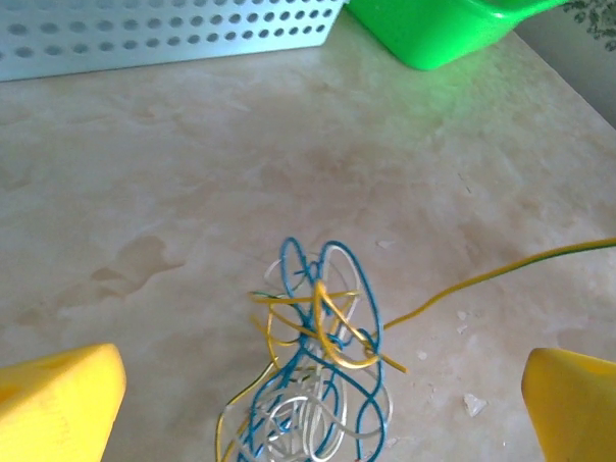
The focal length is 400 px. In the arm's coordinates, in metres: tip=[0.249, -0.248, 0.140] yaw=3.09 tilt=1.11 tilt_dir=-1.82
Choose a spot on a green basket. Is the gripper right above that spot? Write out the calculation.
Green basket: pixel (431, 17)
Spot straight below the gripper: (222, 432)
Gap right in the image ≈ 0.121 m
Gap up in the image ≈ 0.323 m
Image right, in the arm's axes = (cos(yaw), sin(yaw)) = (cos(3.09), sin(3.09)) = (-0.999, 0.052)
Image up, in the arm's axes = (-sin(yaw), cos(yaw)) = (-0.052, -0.999)
Move = gap right · image right + gap up · image up = 0.121 · (-0.999, 0.052) + 0.323 · (-0.052, -0.999) = (-0.138, -0.316) m
Goal = tip + move = (0.249, -0.248) + (-0.138, -0.316) = (0.111, -0.564) m
Distance to move = √((-0.138)² + (-0.316)²) = 0.345 m
Lined up (within 0.02 m)? 0.345 ≥ 0.02, so no
